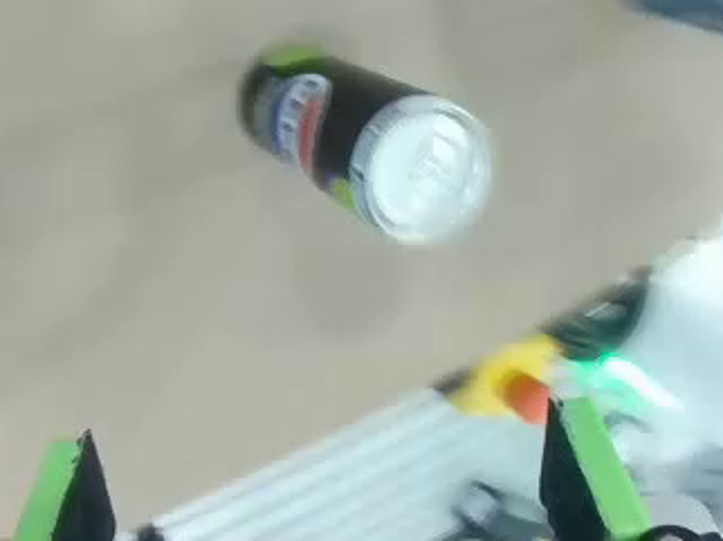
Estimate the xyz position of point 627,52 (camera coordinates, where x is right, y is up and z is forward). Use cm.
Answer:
(17.6, 13.8, 50.1)

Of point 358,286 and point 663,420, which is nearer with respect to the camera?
point 358,286

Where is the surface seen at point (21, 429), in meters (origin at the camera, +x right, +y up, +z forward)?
(-0.182, -0.090, 0.410)

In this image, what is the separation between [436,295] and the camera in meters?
0.507

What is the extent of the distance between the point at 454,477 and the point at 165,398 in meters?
0.425

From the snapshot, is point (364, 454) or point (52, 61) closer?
point (52, 61)

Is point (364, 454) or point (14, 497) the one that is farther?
point (364, 454)

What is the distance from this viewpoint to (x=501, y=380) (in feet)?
2.250

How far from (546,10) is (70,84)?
0.903ft

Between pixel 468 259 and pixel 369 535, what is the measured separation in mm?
383

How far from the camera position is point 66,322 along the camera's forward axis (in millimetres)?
398

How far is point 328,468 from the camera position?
712 mm

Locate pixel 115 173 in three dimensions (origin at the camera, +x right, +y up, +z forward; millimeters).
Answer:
(-118, 46, 379)

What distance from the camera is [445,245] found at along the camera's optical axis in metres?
0.495

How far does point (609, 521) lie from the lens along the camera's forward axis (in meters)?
0.115

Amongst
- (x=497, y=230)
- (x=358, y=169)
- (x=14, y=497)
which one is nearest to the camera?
(x=358, y=169)

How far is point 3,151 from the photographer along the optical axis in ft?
1.141

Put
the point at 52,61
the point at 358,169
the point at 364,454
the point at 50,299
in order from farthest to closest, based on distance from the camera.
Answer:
the point at 364,454 > the point at 50,299 > the point at 52,61 > the point at 358,169

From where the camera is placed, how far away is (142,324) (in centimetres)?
42.0

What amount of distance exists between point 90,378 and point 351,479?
1.203 feet

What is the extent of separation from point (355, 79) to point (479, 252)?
0.210 meters

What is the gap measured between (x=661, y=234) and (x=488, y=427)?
11.21 inches

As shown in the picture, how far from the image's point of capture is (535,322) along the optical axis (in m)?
0.562
